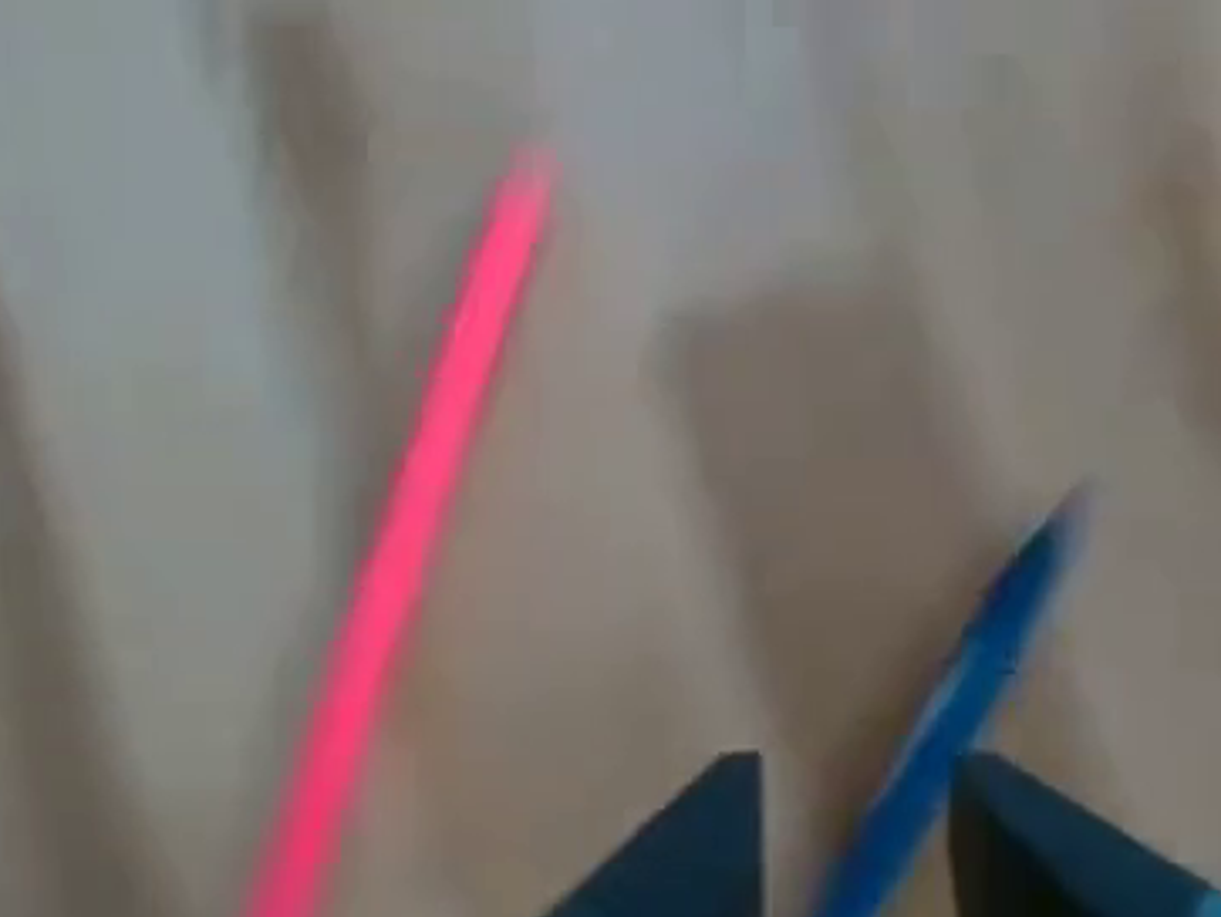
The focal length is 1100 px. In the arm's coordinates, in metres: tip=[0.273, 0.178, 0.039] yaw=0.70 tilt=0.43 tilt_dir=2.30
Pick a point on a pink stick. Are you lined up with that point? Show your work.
Pink stick: pixel (396, 578)
Spot straight below the gripper: (843, 763)
Error right in the image ≈ -0.064 m
Error up in the image ≈ 0.026 m
Image right, in the arm's axes = (cos(yaw), sin(yaw)) = (cos(0.70), sin(0.70)) = (0.765, 0.644)
Image up, in the arm's axes = (-sin(yaw), cos(yaw)) = (-0.644, 0.765)
Move = error right × image right + error up × image up = -0.064 × (0.765, 0.644) + 0.026 × (-0.644, 0.765) = (-0.066, -0.021) m
Target = tip + move = (0.273, 0.178) + (-0.066, -0.021) = (0.207, 0.157) m
Distance to move = √((-0.066)² + (-0.021)²) = 0.069 m
Lined up (within 0.02 m)? 0.069 ≥ 0.02, so no
